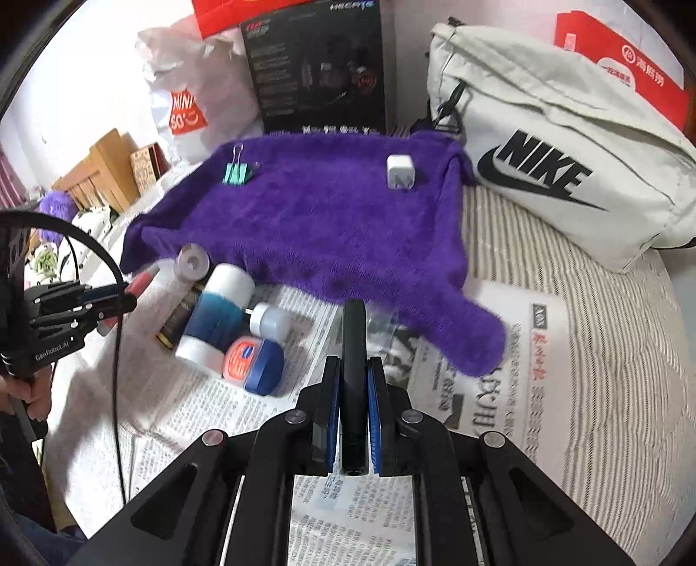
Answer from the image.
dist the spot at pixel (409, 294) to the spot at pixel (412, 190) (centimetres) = 15.1
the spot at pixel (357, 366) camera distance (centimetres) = 10.7
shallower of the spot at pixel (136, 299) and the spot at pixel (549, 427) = spot at pixel (549, 427)
